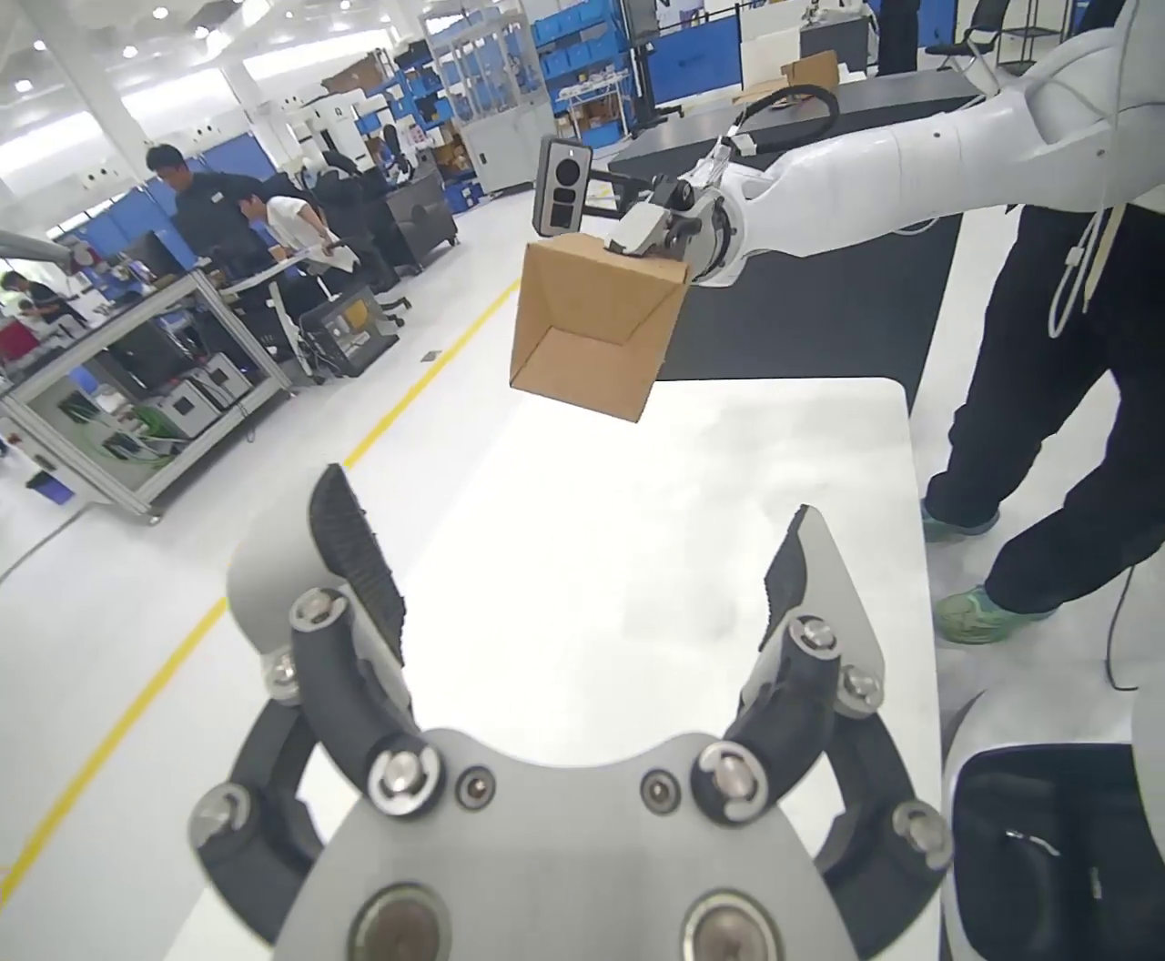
Wider than 6 centimetres? I mean the carton. Reply YES or NO.
YES
In this picture, how far from the camera is the carton?
Close to 23.4 centimetres.
